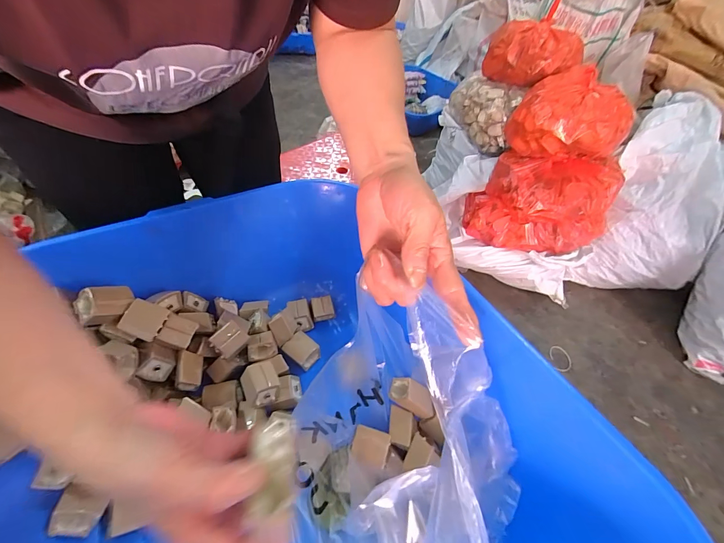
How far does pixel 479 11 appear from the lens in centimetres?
187.9

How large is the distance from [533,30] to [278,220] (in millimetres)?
1116

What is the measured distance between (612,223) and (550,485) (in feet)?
3.454

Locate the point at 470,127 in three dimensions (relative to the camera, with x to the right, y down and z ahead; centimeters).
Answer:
(40.5, -53.6, 117.7)

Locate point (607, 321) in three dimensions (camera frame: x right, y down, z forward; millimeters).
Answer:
(845, 173, 1088)

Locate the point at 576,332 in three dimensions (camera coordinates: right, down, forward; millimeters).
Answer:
(718, 206, 1061)

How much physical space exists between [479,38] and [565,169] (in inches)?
54.09

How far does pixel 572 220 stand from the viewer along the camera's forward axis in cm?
101.7

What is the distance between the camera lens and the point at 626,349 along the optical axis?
100.3 centimetres

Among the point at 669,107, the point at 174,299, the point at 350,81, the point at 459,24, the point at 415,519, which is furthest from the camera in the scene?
the point at 459,24

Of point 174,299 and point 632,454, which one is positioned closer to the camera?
point 632,454

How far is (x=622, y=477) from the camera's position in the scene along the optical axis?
25.3cm

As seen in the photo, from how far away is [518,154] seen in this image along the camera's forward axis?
1009 mm

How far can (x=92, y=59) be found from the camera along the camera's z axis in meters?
0.195

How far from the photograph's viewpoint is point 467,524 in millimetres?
202

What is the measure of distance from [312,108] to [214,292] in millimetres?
1924

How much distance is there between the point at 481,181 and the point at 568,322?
571 millimetres

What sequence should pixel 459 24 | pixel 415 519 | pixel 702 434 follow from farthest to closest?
pixel 459 24
pixel 702 434
pixel 415 519

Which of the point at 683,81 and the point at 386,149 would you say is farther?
the point at 683,81

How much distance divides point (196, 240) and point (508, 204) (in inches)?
35.61

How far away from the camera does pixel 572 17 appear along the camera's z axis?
1.162 m

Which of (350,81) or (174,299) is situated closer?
(350,81)

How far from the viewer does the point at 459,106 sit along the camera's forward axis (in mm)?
1238
